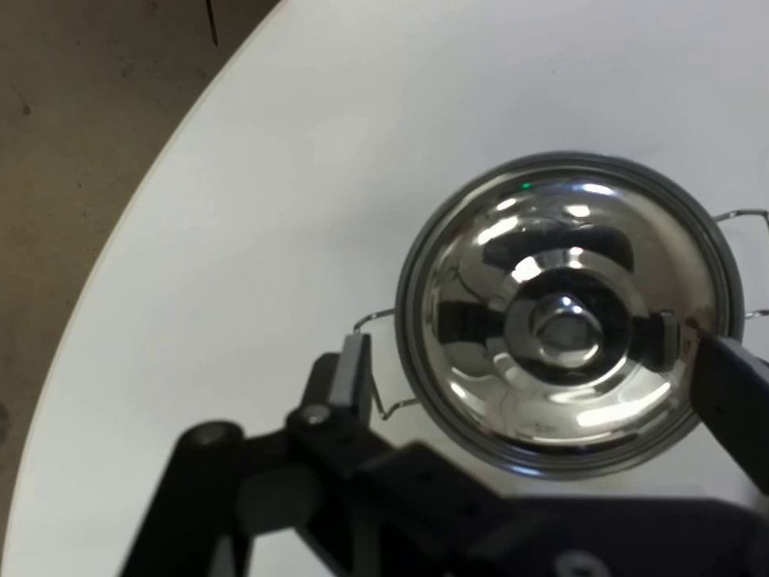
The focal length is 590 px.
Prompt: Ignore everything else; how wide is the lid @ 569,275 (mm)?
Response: roughly 86 mm

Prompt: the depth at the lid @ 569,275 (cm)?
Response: roughly 16.5 cm

